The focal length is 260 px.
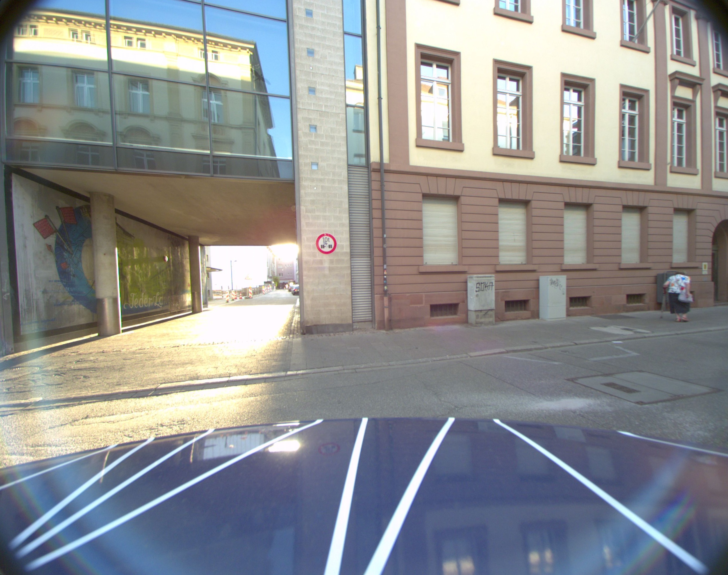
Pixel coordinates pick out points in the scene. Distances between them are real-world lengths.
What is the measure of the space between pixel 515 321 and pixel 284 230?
10.7 metres

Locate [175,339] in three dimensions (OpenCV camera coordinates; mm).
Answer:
(-5644, 1455, 7600)

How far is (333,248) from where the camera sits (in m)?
6.99

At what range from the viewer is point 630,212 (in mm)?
9865

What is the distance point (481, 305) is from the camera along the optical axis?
768 centimetres

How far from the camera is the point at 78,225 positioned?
750 centimetres

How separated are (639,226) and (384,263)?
10.7 metres

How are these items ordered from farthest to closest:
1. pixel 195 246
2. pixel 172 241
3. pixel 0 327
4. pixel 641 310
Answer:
pixel 195 246 > pixel 172 241 > pixel 641 310 > pixel 0 327

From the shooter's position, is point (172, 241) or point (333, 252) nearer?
point (333, 252)

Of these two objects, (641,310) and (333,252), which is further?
(641,310)

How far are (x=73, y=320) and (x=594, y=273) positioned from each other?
1666cm

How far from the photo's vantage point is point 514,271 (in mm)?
8299

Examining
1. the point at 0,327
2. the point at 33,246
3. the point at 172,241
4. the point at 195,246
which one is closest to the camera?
the point at 0,327

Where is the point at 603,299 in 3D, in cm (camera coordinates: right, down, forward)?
(862, 33, 927)

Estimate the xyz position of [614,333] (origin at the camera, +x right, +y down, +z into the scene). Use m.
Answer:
(7.10, 1.23, 7.30)

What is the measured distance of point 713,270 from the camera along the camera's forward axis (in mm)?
11864

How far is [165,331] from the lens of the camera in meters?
8.87

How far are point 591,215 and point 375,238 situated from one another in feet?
26.9

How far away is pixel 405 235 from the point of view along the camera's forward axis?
741cm

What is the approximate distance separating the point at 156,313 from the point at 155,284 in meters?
1.28

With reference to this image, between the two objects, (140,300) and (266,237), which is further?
(266,237)

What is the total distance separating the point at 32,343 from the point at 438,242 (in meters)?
10.7

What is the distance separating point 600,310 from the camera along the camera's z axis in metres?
9.27
